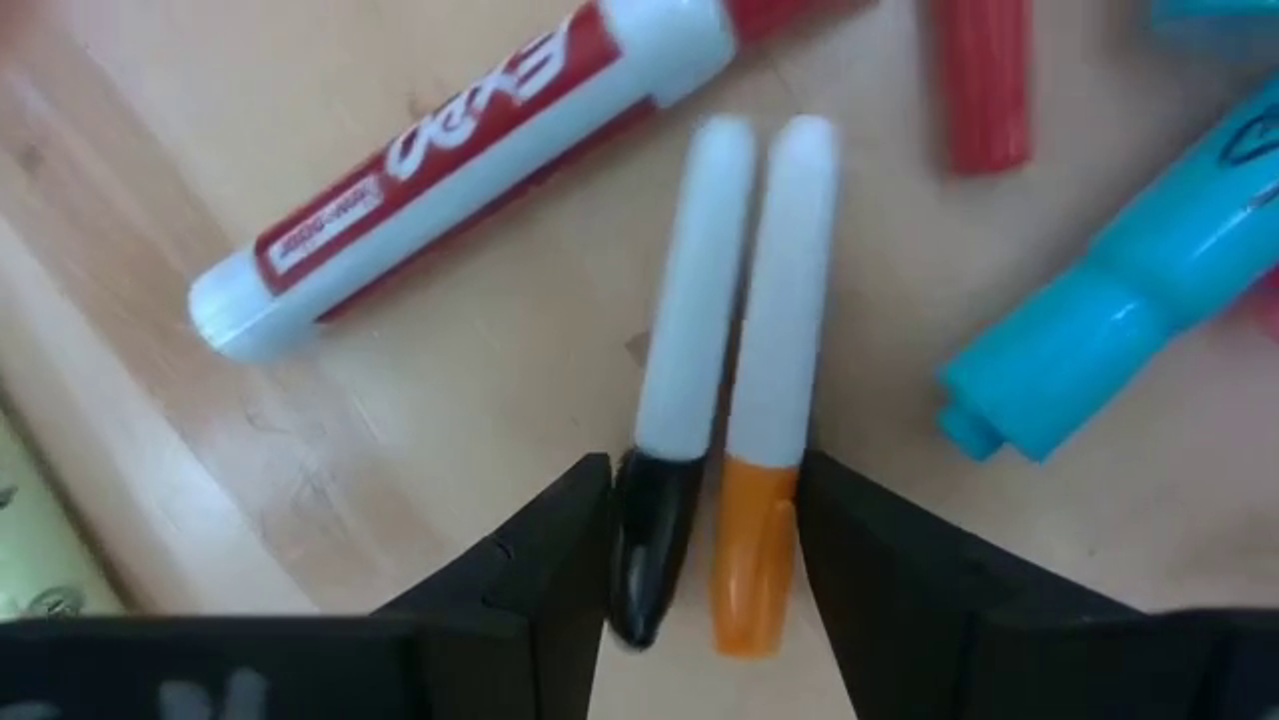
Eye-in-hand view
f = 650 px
Say the depth of the orange cap @ 754,561.
[1] 0.098 metres [2] 0.197 metres [3] 0.024 metres [4] 0.049 metres
1
For a two-finger grasp, how wide is the orange cap @ 754,561?
0.012 metres
Given the black cap @ 644,557 and the blue marker @ 1130,271, return the one closer to the camera.
[1] the blue marker [2] the black cap
1
